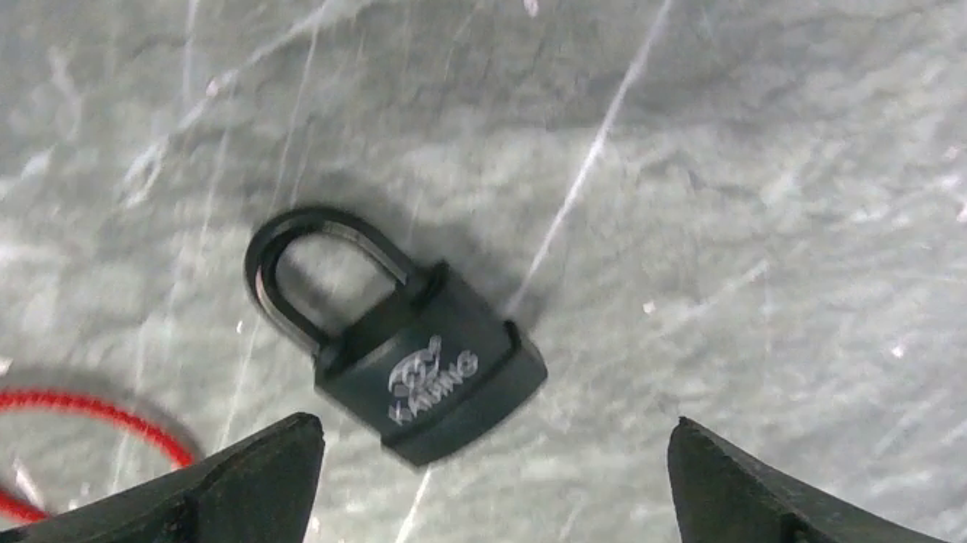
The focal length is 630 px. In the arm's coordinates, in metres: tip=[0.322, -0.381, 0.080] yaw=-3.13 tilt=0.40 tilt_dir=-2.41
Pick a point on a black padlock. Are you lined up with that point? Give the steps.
Black padlock: pixel (414, 356)
Spot straight below the gripper: (456, 336)
Error right in the picture: about -0.012 m
Error up in the picture: about -0.004 m
Picture right, in the arm's axes = (cos(yaw), sin(yaw)) = (cos(-3.13), sin(-3.13)) = (-1.000, -0.012)
Picture up, in the arm's axes = (-sin(yaw), cos(yaw)) = (0.012, -1.000)
Move = error right * picture right + error up * picture up = -0.012 * (-1.000, -0.012) + (-0.004) * (0.012, -1.000) = (0.012, 0.004) m
Target = tip + move = (0.322, -0.381) + (0.012, 0.004) = (0.334, -0.377) m
Distance to move = sqrt(0.012^2 + 0.004^2) = 0.013 m
Lined up (within 0.02 m)? 0.013 < 0.02, so yes
